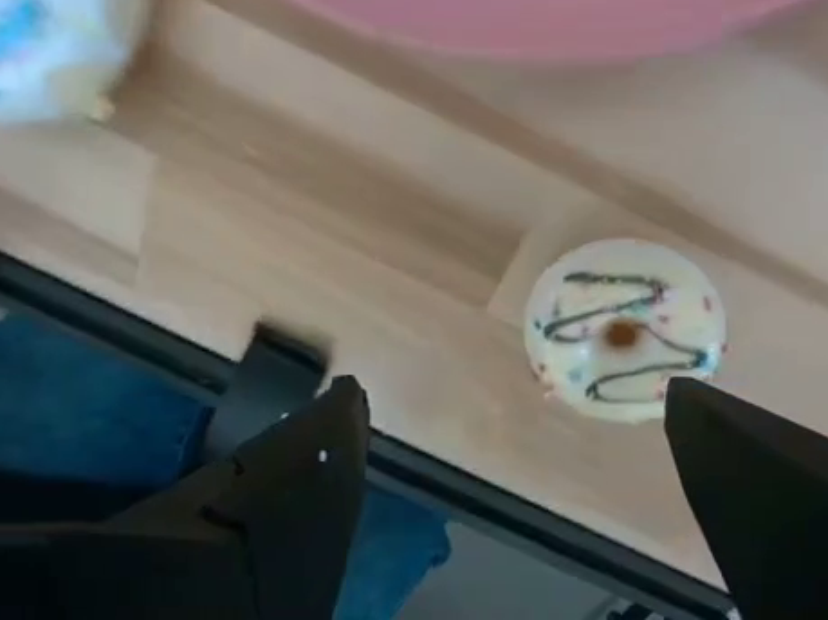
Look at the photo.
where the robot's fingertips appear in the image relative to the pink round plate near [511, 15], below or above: below
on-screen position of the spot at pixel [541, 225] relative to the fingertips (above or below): above
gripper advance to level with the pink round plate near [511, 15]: 4.4 centimetres
